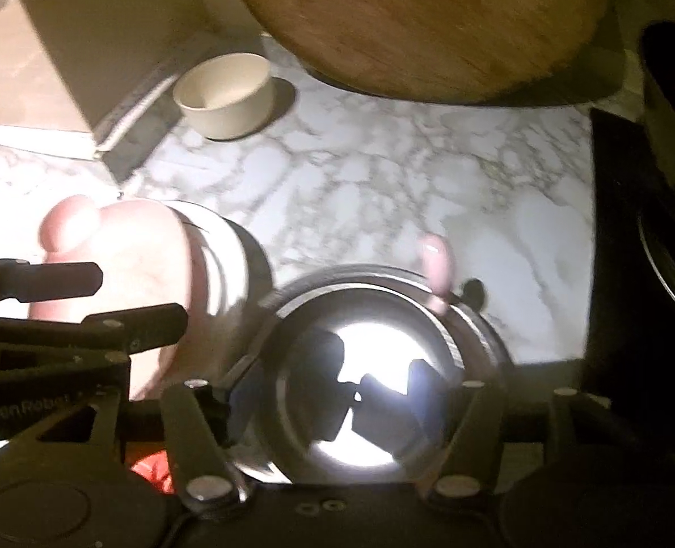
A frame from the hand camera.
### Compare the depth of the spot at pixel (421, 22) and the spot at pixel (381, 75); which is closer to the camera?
The spot at pixel (421, 22).

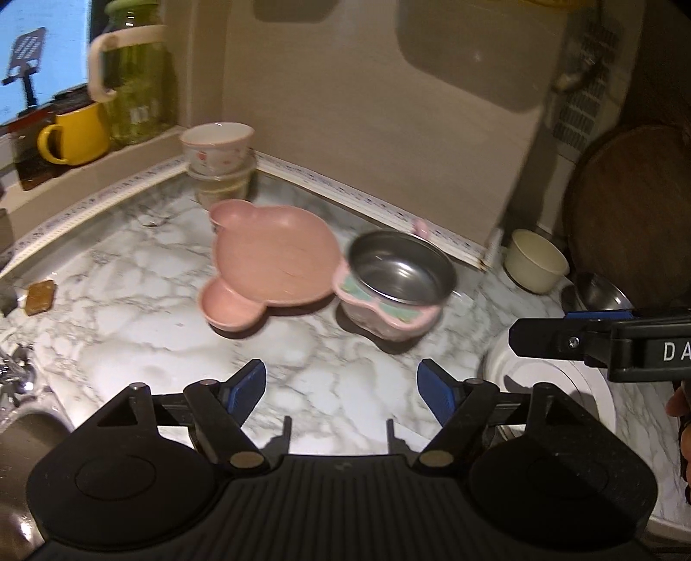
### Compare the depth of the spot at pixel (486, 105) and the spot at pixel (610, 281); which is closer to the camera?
The spot at pixel (486, 105).

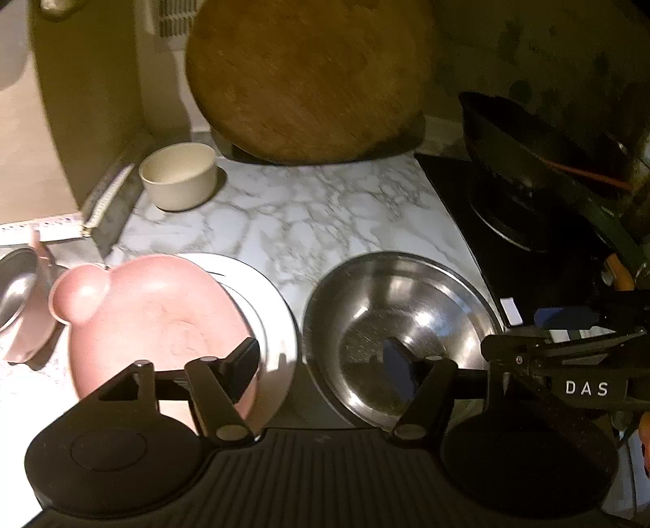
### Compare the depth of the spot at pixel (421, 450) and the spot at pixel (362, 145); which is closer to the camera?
The spot at pixel (421, 450).

